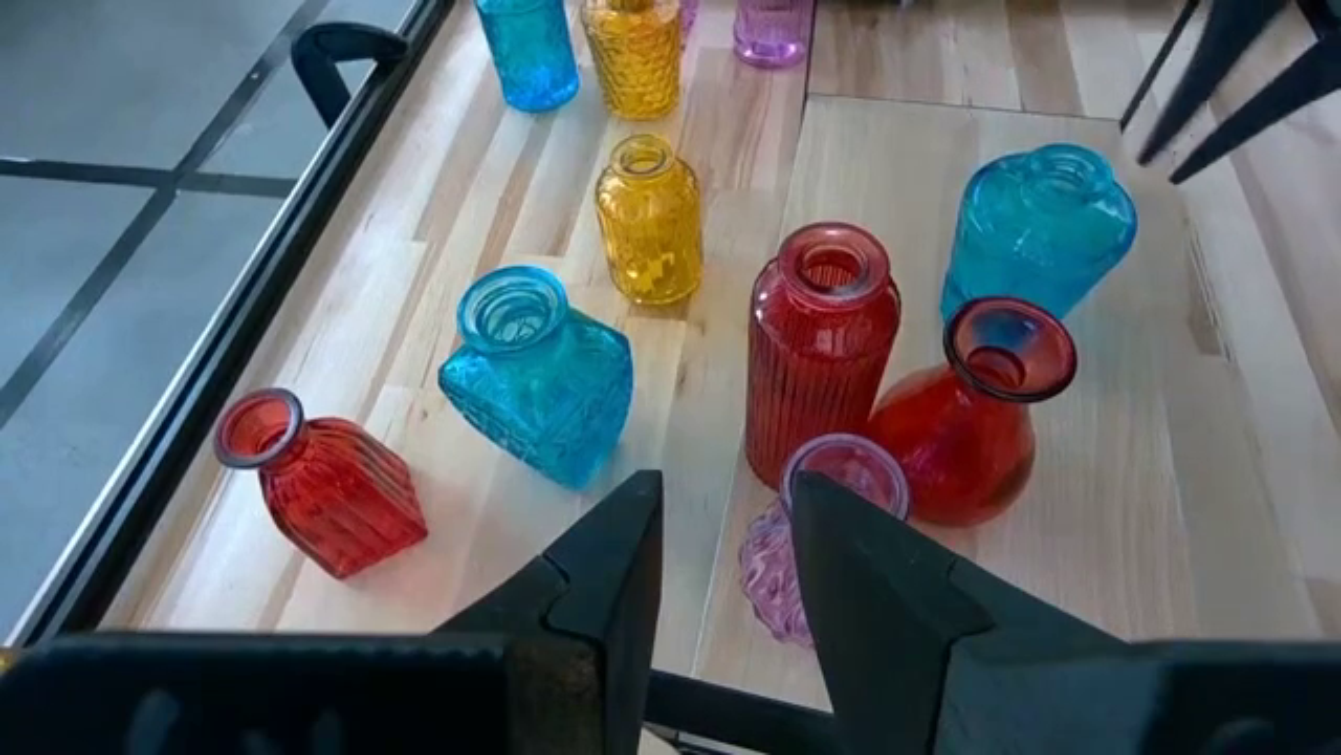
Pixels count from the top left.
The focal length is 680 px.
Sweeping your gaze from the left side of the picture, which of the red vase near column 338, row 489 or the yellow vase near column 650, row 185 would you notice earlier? The red vase.
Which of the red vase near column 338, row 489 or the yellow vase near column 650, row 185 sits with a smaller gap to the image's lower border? The red vase.
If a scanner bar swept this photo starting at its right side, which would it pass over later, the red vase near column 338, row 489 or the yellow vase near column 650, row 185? The red vase.
